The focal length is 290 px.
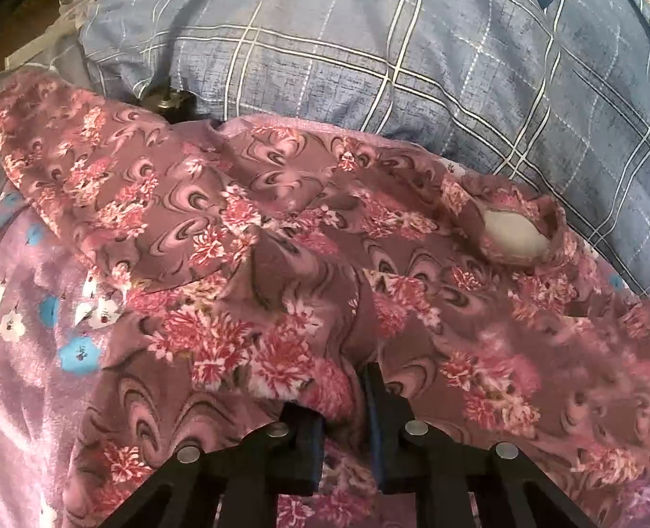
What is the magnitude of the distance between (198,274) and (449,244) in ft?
0.411

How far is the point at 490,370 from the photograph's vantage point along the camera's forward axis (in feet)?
0.340

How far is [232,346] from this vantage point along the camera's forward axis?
0.287 ft

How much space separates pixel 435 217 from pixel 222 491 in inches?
6.35

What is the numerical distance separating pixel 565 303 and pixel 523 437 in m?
0.096

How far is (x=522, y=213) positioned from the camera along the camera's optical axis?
15.6 centimetres

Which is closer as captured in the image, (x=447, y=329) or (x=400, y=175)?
(x=447, y=329)

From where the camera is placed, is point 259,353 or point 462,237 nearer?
point 259,353

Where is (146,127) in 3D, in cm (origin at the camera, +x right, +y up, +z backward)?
(-13.6, 10.7, -17.6)

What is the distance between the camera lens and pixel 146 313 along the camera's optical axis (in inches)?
4.24

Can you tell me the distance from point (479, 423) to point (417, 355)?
3.8 cm

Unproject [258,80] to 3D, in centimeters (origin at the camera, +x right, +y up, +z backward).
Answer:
(-5.6, 15.1, -20.2)

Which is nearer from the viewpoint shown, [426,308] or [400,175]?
[426,308]

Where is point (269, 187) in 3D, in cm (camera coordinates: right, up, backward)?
(-3.2, 4.5, -16.5)

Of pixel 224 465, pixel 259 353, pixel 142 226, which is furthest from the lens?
pixel 142 226

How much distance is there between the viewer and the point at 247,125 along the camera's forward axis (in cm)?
20.6

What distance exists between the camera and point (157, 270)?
4.82 inches

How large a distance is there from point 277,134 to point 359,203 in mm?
90

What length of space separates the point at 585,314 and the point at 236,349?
204mm

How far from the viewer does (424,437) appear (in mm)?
68

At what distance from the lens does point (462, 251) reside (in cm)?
14.6

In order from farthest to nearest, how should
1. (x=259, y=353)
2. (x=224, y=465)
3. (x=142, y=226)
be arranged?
(x=142, y=226) > (x=259, y=353) > (x=224, y=465)

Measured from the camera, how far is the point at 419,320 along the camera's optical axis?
4.37 inches
